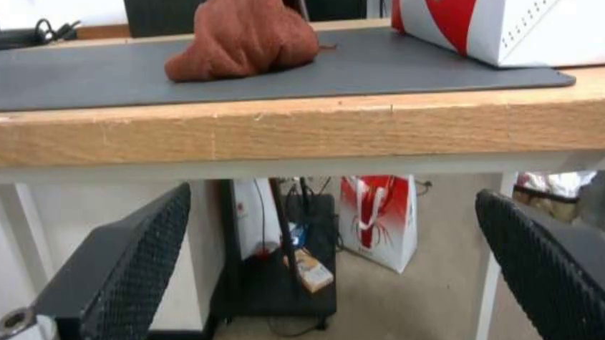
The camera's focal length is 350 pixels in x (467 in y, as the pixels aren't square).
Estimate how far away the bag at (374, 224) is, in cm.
147.3
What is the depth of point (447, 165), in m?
0.206
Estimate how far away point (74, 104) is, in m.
0.233
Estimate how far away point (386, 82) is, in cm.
23.4
